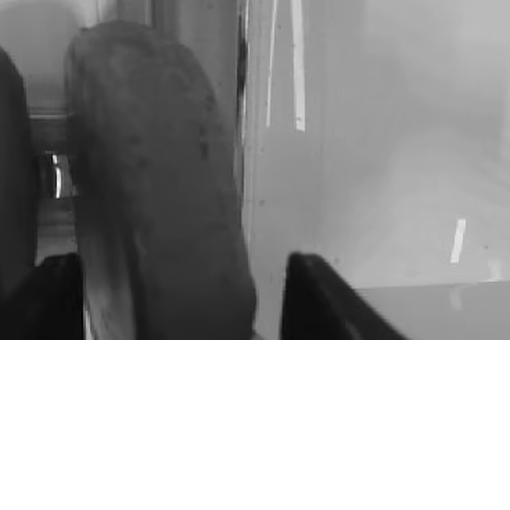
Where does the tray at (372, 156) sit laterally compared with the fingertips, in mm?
Best guess: 56 mm to the right.

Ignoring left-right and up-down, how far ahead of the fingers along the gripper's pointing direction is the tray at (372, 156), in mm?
79 mm forward.

